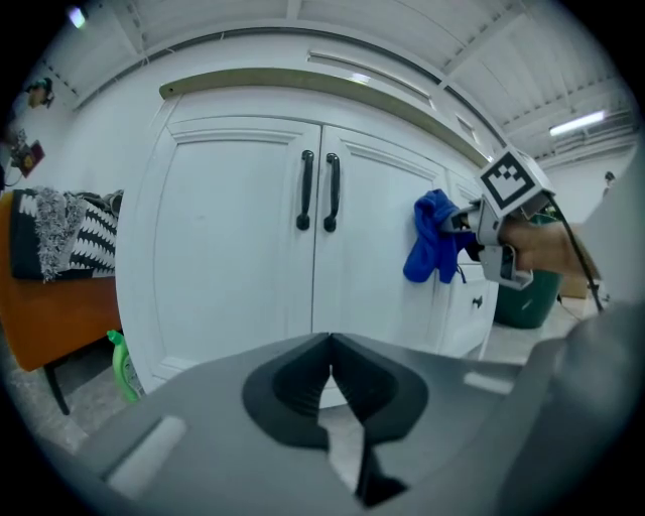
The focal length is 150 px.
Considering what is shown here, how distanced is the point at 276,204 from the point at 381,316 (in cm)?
23.4

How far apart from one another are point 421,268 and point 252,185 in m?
0.288

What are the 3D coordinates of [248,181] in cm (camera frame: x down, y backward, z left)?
(-10.5, -18.4, 10.7)

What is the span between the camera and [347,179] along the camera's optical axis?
0.712ft

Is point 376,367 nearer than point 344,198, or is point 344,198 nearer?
point 376,367

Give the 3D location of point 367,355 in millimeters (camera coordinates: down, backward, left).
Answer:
(52, -71, -22)

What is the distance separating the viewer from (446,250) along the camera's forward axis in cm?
21.7

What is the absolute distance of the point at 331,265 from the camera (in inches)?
8.24

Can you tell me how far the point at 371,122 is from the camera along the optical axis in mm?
228

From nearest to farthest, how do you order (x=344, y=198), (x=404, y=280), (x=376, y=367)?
(x=376, y=367) < (x=344, y=198) < (x=404, y=280)

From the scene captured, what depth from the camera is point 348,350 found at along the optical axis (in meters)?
0.083

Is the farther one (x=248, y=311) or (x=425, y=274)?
(x=425, y=274)

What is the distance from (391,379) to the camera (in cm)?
5.2

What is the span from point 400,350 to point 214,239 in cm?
22.8

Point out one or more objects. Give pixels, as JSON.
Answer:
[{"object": "orange seat", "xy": [46, 313]}, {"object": "green bottle", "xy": [121, 358]}]

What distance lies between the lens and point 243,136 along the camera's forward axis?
0.179 m

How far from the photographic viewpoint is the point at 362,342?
8.7cm

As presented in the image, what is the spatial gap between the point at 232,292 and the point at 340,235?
167mm
